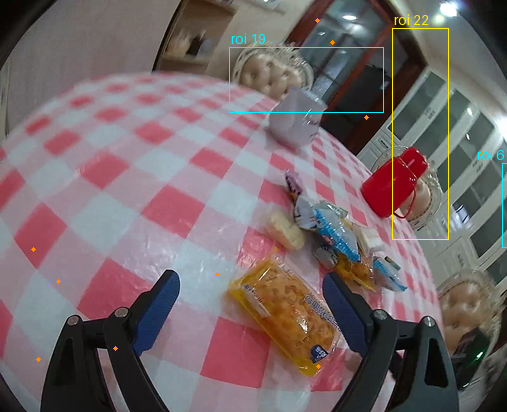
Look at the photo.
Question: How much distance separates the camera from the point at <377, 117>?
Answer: Approx. 1701 mm.

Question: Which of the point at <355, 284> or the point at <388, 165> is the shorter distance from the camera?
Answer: The point at <355, 284>.

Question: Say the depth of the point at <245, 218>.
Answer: Approx. 233 mm.

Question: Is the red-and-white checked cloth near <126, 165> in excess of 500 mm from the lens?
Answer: No.

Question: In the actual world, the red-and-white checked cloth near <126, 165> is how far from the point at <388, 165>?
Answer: Approx. 610 mm.

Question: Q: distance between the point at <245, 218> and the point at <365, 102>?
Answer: Approx. 2581 mm.

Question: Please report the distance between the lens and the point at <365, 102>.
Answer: Approx. 1811 mm.

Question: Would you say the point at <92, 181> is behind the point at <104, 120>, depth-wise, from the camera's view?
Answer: No.

